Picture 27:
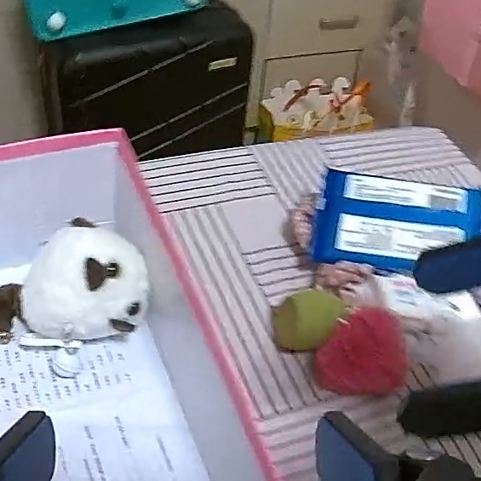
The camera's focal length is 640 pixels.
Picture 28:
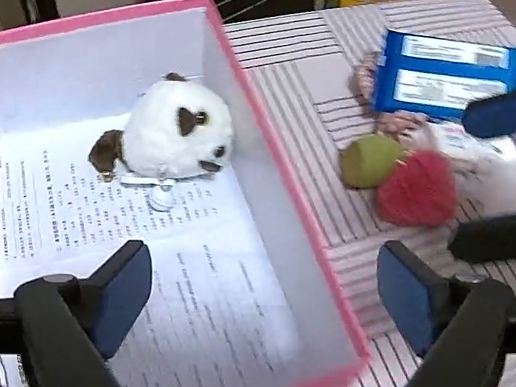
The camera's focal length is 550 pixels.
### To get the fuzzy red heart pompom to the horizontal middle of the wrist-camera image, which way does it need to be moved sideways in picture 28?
Left.

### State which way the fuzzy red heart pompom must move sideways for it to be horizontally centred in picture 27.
Left.

